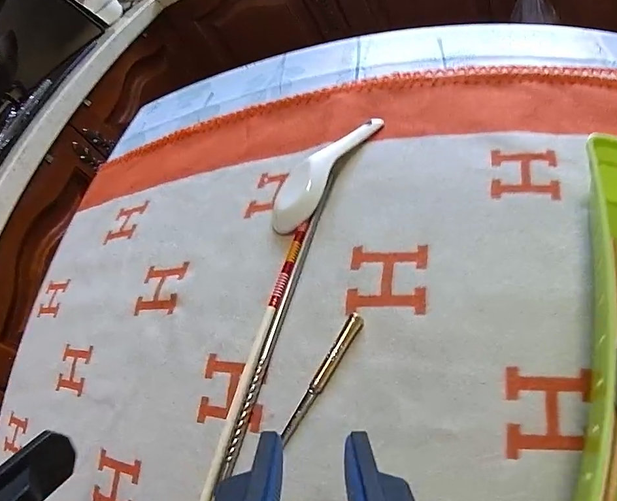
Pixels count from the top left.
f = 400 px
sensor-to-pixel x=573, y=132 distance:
23.4cm.
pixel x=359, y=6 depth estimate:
72.7cm.
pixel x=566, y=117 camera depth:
24.3cm.
